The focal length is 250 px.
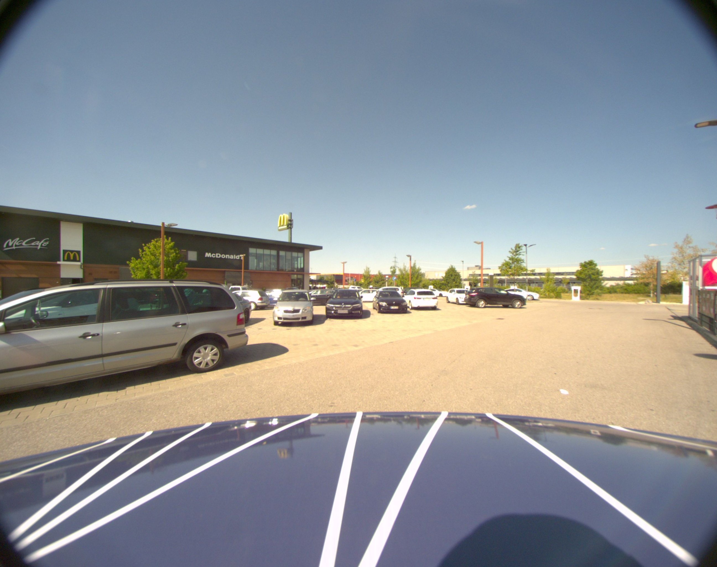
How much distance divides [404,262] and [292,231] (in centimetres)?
3679

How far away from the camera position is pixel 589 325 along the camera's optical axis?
1066 centimetres

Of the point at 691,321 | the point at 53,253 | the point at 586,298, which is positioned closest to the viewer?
the point at 691,321

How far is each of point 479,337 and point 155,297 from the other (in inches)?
342

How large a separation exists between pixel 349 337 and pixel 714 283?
44.8 feet

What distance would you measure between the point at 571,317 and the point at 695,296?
411 centimetres

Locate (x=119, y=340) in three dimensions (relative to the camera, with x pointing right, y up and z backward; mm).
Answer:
(-3766, -849, -3941)

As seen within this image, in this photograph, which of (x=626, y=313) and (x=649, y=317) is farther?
(x=626, y=313)

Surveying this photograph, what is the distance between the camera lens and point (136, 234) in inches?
1269

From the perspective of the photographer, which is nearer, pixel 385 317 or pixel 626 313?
pixel 385 317

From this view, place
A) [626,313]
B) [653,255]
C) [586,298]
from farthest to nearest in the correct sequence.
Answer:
[653,255]
[586,298]
[626,313]

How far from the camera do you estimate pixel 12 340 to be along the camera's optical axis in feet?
11.4

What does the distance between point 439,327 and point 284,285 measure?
39008 millimetres

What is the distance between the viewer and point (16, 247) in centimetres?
2586

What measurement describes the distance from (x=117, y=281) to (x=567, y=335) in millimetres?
43372

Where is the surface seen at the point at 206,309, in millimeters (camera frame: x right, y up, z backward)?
(-2964, -440, -4865)

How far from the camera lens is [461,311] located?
55.8ft

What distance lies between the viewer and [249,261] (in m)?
41.6

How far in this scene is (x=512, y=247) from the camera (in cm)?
2734

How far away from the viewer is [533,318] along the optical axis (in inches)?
530

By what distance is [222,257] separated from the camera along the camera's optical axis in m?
38.7

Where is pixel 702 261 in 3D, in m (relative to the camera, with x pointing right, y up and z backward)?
(12.54, 0.90, -9.21)

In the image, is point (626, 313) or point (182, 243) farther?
point (182, 243)
